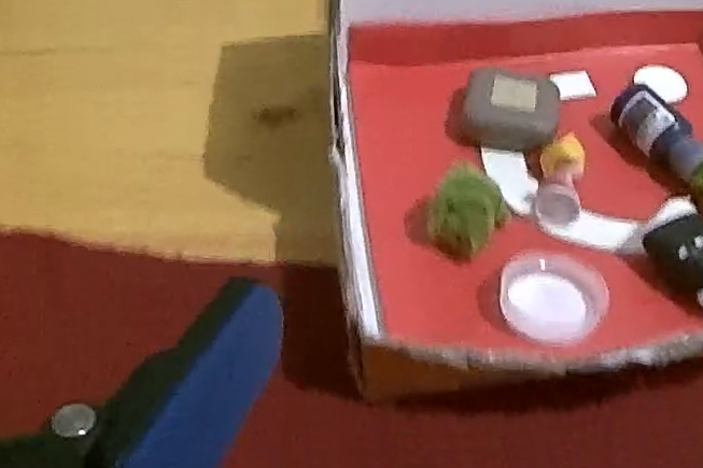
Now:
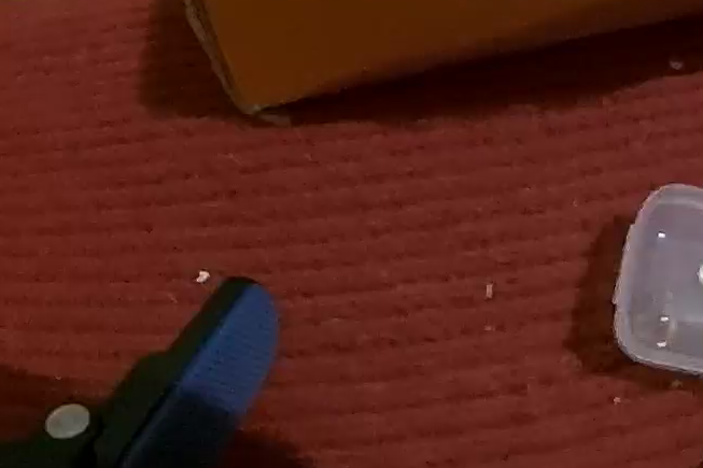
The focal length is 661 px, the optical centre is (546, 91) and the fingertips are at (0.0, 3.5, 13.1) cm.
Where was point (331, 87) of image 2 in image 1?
[425, 393]
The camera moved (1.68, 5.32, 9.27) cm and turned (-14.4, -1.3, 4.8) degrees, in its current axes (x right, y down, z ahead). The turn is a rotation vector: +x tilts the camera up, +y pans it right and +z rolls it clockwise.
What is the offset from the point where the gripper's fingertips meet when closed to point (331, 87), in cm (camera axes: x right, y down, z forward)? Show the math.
In image 1: (425, 393)
Lens distortion: large, but it mostly cancels out here
Corrected for the turn = (425, 393) rotated by (14.4, 1.3, -4.8) degrees = (466, 216)
Shift in x = 466 - 331 = 135 px
Pixels from centre = 466 - 546 = -80 px
Depth = (focal length * move right - pixels from centre * move ahead) / shift = (661 * 1.68 - (-80) * 9.27) / 135 = (1110.48 - (-741.6)) / 135 = 1852.08 / 135 = 13.7 cm
Right of the camera = (x - centre x) * depth / focal length = (331 - 546) * 13.7 / 661 = -4.5 cm
Down from the camera = (y - centre y) * depth / focal length = (87 - 91) * 13.7 / 661 = -0.1 cm
From the fingertips = (right, down, depth) - fingertips = (-4.5, -0.1, 13.7) - (0.0, 3.5, 13.1) = (-4.5, -3.6, 0.6) cm
Between the fingers? no
